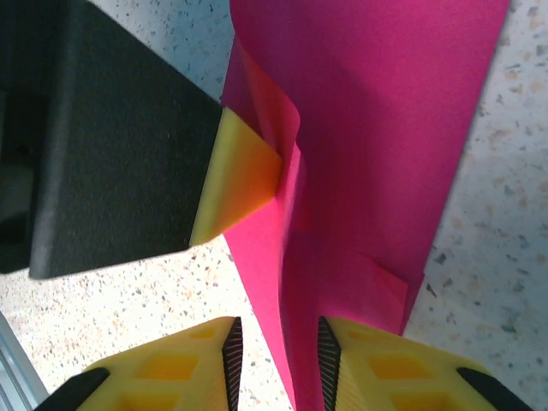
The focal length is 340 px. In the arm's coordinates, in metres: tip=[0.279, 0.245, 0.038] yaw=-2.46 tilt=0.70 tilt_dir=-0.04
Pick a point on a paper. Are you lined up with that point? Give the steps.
Paper: at (360, 89)
Going straight down, the gripper lands at: (326, 305)
Offset right in the picture ≈ 0.014 m
Offset up in the picture ≈ 0.073 m
Picture right, in the arm's axes = (cos(yaw), sin(yaw)) = (cos(-2.46), sin(-2.46)) = (-0.777, -0.630)
Picture up, in the arm's axes = (-sin(yaw), cos(yaw)) = (0.630, -0.777)
Move = offset right × picture right + offset up × picture up = 0.014 × (-0.777, -0.630) + 0.073 × (0.630, -0.777) = (0.035, -0.066) m
Target = tip + move = (0.279, 0.245) + (0.035, -0.066) = (0.314, 0.179) m
Length of the move = √(0.035² + (-0.066)²) = 0.075 m
Lined up (within 0.02 m)? 0.075 ≥ 0.02, so no
